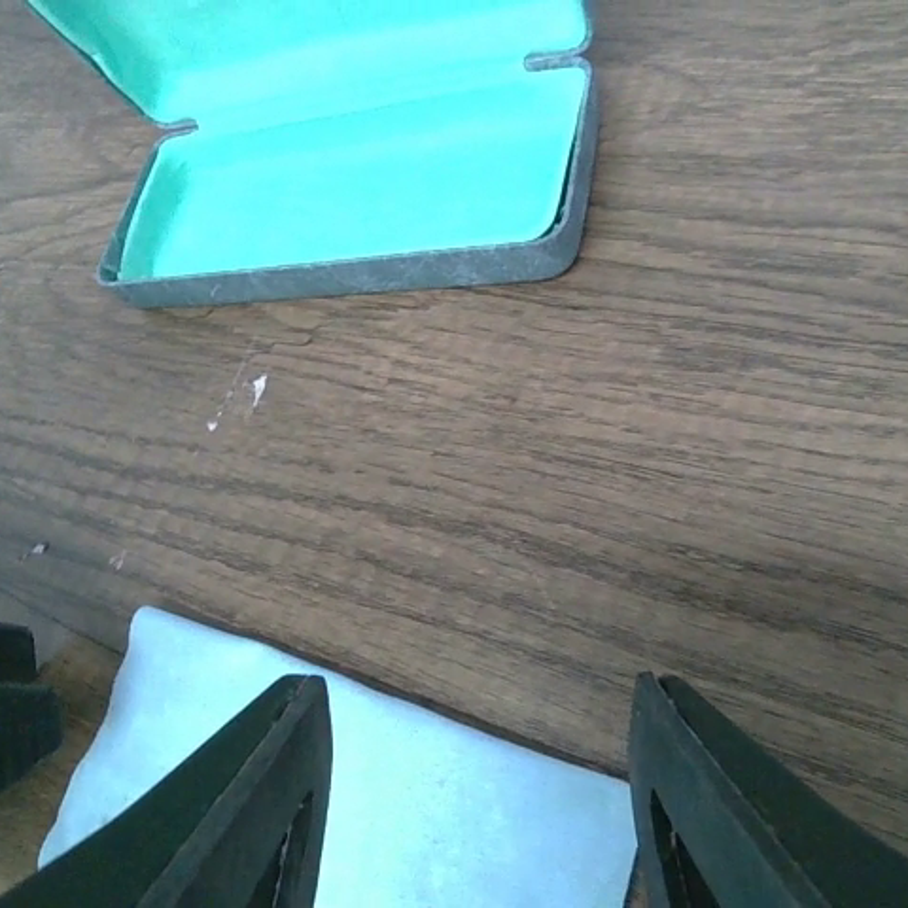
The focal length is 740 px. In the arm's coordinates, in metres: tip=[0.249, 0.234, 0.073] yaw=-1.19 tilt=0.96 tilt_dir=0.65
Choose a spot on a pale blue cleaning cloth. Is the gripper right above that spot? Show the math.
Pale blue cleaning cloth: pixel (447, 814)
Where the gripper would land: (586, 760)
Offset right in the image ≈ -0.030 m
Offset up in the image ≈ -0.010 m
Image right, in the arm's axes = (cos(yaw), sin(yaw)) = (cos(-1.19), sin(-1.19)) = (0.372, -0.928)
Image up, in the arm's axes = (-sin(yaw), cos(yaw)) = (0.928, 0.372)
Move = offset right × image right + offset up × image up = -0.030 × (0.372, -0.928) + (-0.010) × (0.928, 0.372) = (-0.020, 0.024) m
New position = tip + move = (0.249, 0.234) + (-0.020, 0.024) = (0.229, 0.258) m
Length of the move = √((-0.020)² + 0.024²) = 0.031 m
Lined up (within 0.02 m)? 0.031 ≥ 0.02, so no
